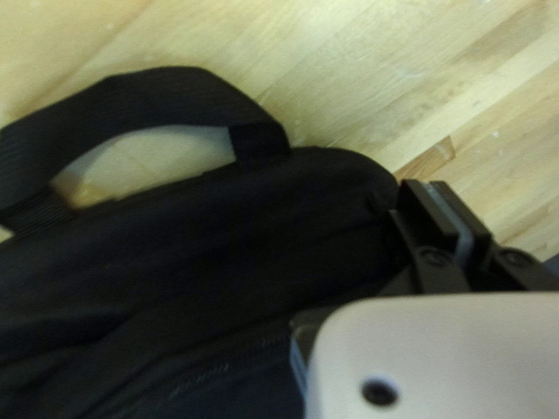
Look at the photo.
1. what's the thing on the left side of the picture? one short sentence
it's a black fabric bag with a carry handle.
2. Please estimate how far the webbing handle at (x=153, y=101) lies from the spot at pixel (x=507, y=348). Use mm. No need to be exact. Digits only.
126
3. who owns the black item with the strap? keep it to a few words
can't tell from the photo
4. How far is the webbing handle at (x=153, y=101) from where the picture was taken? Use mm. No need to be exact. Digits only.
143
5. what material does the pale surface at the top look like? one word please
wood
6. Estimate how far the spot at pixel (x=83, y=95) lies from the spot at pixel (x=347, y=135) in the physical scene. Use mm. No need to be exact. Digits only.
126
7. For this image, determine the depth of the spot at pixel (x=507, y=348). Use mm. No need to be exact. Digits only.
76
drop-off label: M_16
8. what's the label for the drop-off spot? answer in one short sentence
the drop-off label is M_16.
